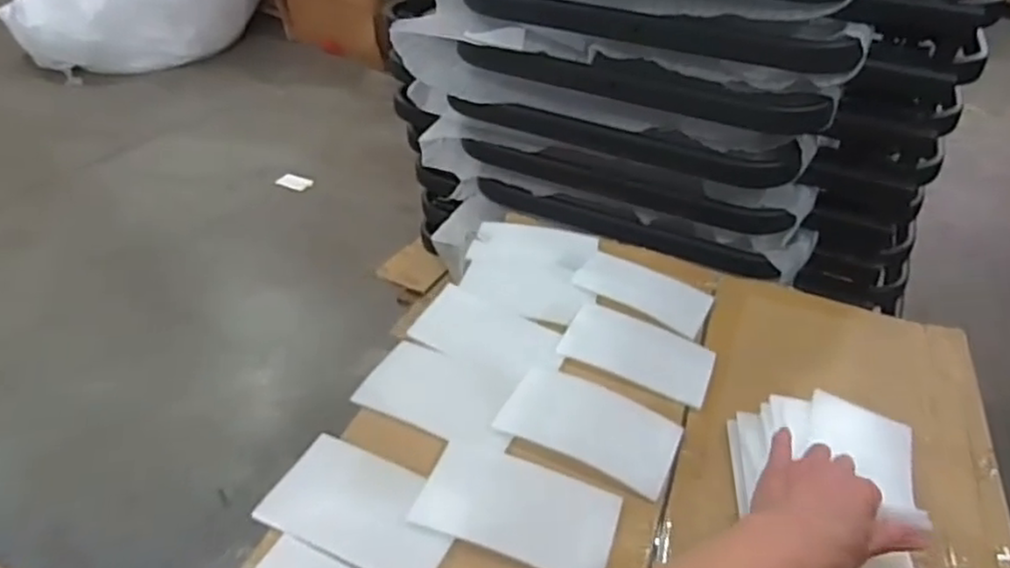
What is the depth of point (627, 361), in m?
0.672
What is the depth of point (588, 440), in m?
0.588
